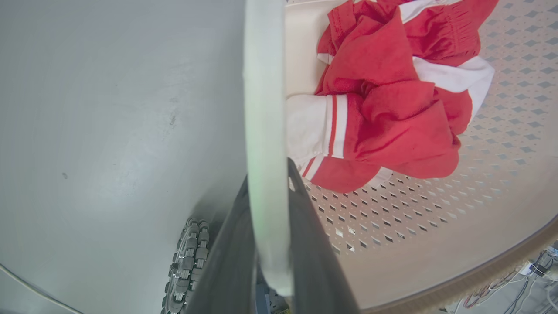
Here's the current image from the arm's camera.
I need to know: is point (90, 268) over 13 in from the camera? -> yes
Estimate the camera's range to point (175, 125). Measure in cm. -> 41.6
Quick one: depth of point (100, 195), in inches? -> 16.9
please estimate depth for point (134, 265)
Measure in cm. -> 50.3
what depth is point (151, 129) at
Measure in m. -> 0.410
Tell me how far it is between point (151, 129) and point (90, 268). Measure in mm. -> 381
